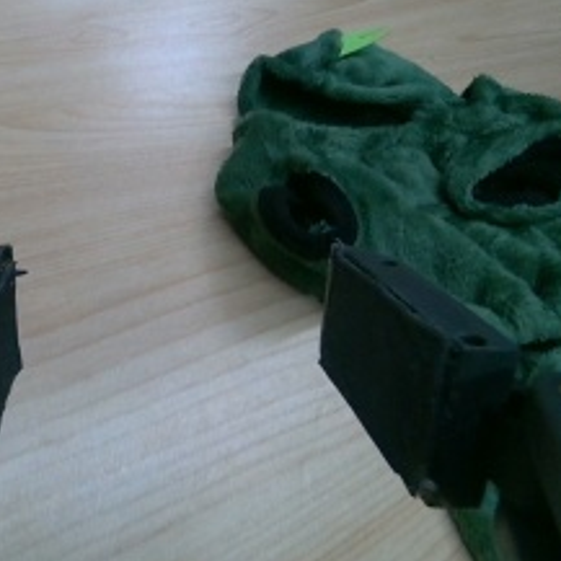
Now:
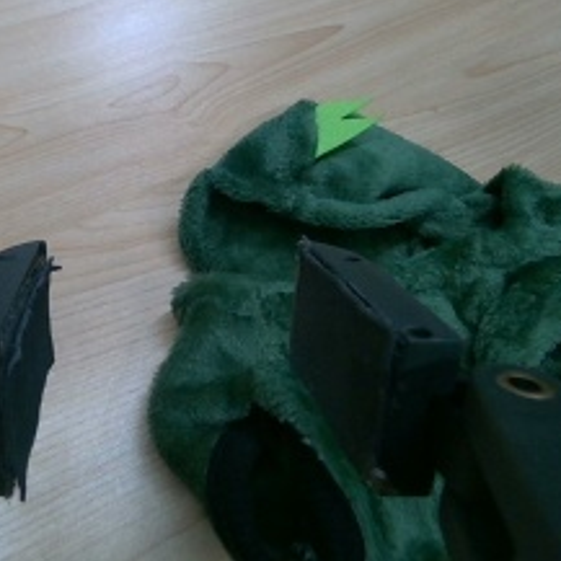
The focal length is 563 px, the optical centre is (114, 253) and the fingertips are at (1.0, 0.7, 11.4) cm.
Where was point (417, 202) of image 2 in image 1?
[409, 90]
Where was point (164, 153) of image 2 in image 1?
[225, 58]
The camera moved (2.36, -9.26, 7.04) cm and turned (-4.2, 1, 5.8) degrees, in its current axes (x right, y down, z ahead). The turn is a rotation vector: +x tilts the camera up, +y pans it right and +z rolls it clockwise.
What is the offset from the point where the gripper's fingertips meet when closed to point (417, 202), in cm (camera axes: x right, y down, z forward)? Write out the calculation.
In image 1: (409, 90)
Lens distortion: small
Without the rotation = (409, 90) rotated by (4.2, -1, -5.8) degrees = (384, 17)
Shift in y = 17 − 202 = -185 px
Pixels from centre = 17 − 253 = -236 px
Depth = (focal length × move down − pixels from centre × move ahead) / shift = (563 × (-9.26) − (-236) × 7.04) / (-185) = (-5213.38 − (-1661.44)) / (-185) = -3551.94 / (-185) = 19.2 cm
Right of the camera = (x − centre x) × depth / focal length = (417 − 114) × 19.2 / 563 = 10.3 cm
Down from the camera = (y − centre y) × depth / focal length = (202 − 253) × 19.2 / 563 = -1.7 cm
Offset = (right, down, depth) − fingertips = (10.3, -1.7, 19.2) − (1.0, 0.7, 11.4) = (9.3, -2.4, 7.8) cm
Between the fingers? no
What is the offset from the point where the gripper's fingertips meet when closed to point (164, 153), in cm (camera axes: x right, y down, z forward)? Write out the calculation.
In image 1: (225, 58)
Lens distortion: small
Without the rotation = (225, 58) rotated by (4.2, -1, -5.8) degrees = (195, 1)
Shift in y = 1 − 153 = -152 px
Pixels from centre = 1 − 253 = -252 px
Depth = (focal length × move down − pixels from centre × move ahead) / shift = (563 × (-9.26) − (-252) × 7.04) / (-152) = (-5213.38 − (-1774.08)) / (-152) = -3439.3 / (-152) = 22.6 cm
Right of the camera = (x − centre x) × depth / focal length = (164 − 114) × 22.6 / 563 = 2.0 cm
Down from the camera = (y − centre y) × depth / focal length = (153 − 253) × 22.6 / 563 = -4.0 cm
Offset = (right, down, depth) − fingertips = (2.0, -4.0, 22.6) − (1.0, 0.7, 11.4) = (1.0, -4.7, 11.2) cm
Between the fingers? no
